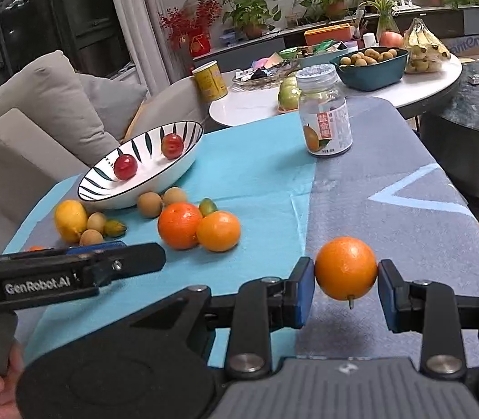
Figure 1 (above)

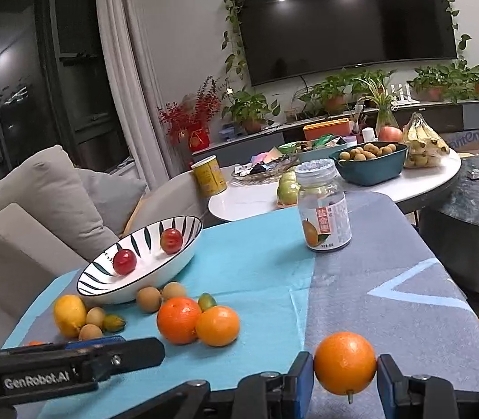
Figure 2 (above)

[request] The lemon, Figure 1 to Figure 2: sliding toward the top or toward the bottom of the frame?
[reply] Toward the bottom
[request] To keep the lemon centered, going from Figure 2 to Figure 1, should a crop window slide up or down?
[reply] Up
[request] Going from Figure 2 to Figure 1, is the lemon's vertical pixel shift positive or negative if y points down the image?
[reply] Negative
